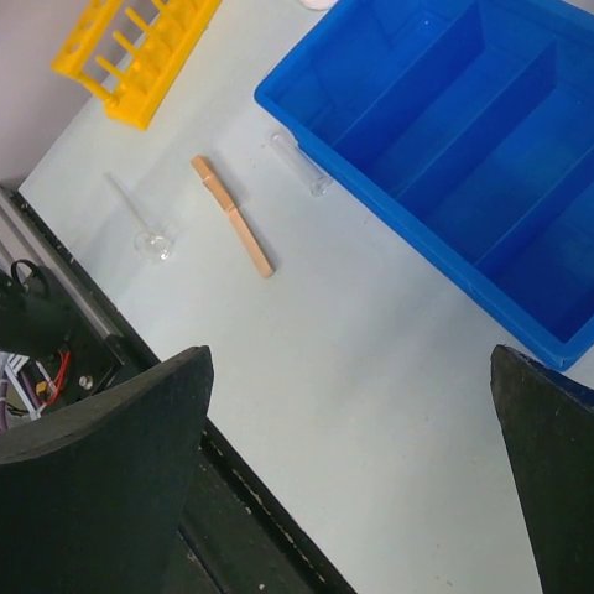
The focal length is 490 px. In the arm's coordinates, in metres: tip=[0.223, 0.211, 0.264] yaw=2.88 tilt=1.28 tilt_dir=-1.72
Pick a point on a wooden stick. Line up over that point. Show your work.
Wooden stick: at (201, 161)
Spot straight below the gripper: (468, 432)
Error right in the picture ≈ -0.258 m
Error up in the picture ≈ 0.296 m
Picture right, in the arm's axes = (cos(yaw), sin(yaw)) = (cos(2.88), sin(2.88)) = (-0.966, 0.259)
Picture up, in the arm's axes = (-sin(yaw), cos(yaw)) = (-0.259, -0.966)
Move = error right × picture right + error up × picture up = -0.258 × (-0.966, 0.259) + 0.296 × (-0.259, -0.966) = (0.173, -0.353) m
New position = tip + move = (0.223, 0.211) + (0.173, -0.353) = (0.396, -0.142) m
Distance to move = √(0.173² + (-0.353)²) = 0.393 m
Lined up already (within 0.02 m)? 0.393 ≥ 0.02, so no
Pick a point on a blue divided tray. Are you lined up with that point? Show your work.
Blue divided tray: at (555, 155)
Spot straight below the gripper: (468, 432)
Error right in the picture ≈ 0.092 m
Error up in the picture ≈ 0.215 m
Picture right, in the arm's axes = (cos(yaw), sin(yaw)) = (cos(2.88), sin(2.88)) = (-0.966, 0.259)
Picture up, in the arm's axes = (-sin(yaw), cos(yaw)) = (-0.259, -0.966)
Move = error right × picture right + error up × picture up = 0.092 × (-0.966, 0.259) + 0.215 × (-0.259, -0.966) = (-0.145, -0.184) m
New position = tip + move = (0.223, 0.211) + (-0.145, -0.184) = (0.078, 0.027) m
Distance to move = √((-0.145)² + (-0.184)²) = 0.234 m
Lined up (within 0.02 m)? 0.234 ≥ 0.02, so no
